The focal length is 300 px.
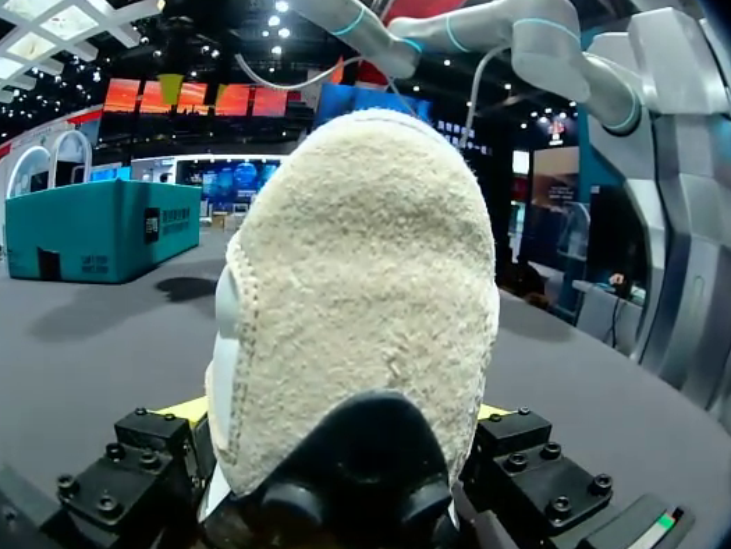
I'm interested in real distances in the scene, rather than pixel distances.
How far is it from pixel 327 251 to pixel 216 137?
6.561m

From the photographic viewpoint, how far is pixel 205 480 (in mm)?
66

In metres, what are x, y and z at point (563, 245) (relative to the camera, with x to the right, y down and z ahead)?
(1.773, -0.282, 2.204)

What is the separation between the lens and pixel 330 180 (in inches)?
2.31

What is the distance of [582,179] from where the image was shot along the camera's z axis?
6.267 ft

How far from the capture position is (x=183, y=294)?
0.291m

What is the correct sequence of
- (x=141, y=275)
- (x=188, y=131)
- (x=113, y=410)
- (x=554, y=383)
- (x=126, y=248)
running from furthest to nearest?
(x=188, y=131)
(x=141, y=275)
(x=126, y=248)
(x=554, y=383)
(x=113, y=410)

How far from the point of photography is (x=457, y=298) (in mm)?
61

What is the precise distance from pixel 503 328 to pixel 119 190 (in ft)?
1.627

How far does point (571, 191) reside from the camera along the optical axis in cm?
296.2

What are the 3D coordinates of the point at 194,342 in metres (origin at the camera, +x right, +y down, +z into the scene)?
(-0.131, 0.051, 0.195)

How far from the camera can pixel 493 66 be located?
4.220 meters

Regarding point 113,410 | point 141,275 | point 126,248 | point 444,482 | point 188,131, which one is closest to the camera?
point 444,482

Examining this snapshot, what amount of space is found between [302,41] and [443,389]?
254.73 inches

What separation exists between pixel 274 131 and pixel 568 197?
216.34 inches

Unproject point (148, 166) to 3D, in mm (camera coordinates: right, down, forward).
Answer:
(-4618, -2446, 4789)

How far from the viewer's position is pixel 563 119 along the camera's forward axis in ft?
10.396

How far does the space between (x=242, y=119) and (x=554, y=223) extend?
5.962 metres

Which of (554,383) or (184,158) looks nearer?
(554,383)

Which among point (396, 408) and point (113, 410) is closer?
point (396, 408)

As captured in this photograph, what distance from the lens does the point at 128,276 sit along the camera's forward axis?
1.018 feet

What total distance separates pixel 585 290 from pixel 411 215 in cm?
124.6

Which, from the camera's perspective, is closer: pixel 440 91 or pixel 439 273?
pixel 439 273
